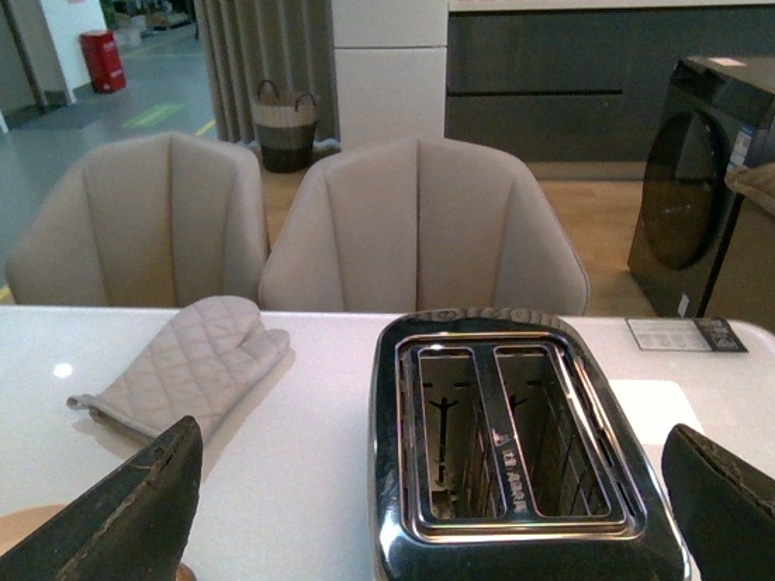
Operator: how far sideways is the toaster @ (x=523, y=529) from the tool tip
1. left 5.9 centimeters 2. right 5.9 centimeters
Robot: 2. right 5.9 centimeters
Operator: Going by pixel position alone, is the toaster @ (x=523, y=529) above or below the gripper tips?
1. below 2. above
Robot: 1. below
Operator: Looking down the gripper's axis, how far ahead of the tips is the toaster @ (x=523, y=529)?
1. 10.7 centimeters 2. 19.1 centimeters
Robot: 1. 10.7 centimeters
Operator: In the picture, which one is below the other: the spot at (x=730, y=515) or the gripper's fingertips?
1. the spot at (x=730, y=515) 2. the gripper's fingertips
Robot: 1. the spot at (x=730, y=515)
